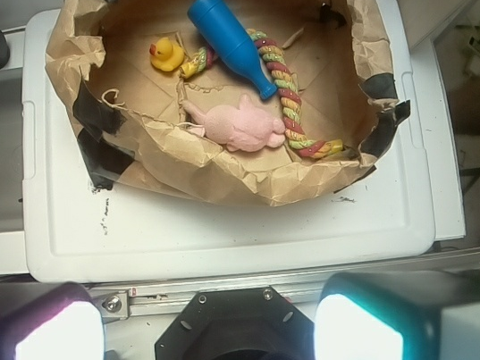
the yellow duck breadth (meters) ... 0.04
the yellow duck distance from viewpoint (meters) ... 0.30
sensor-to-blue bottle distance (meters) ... 0.26
